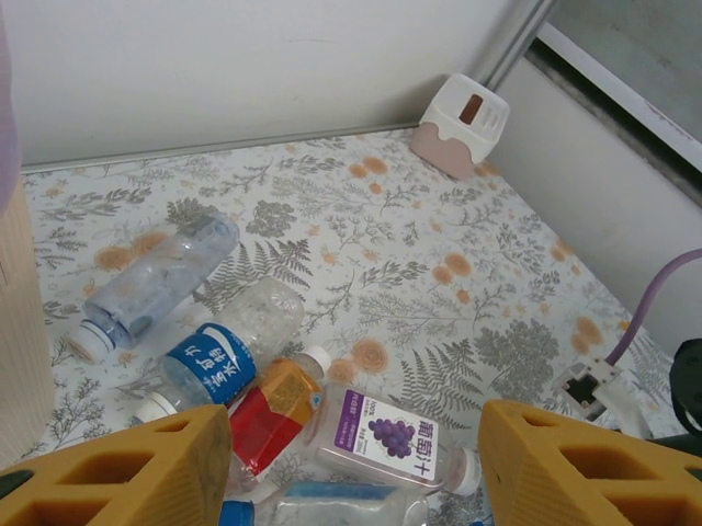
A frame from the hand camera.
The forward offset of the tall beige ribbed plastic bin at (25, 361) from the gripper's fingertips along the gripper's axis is 12.3 centimeters.
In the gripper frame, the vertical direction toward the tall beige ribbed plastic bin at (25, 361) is down.
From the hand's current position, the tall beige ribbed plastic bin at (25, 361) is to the left.
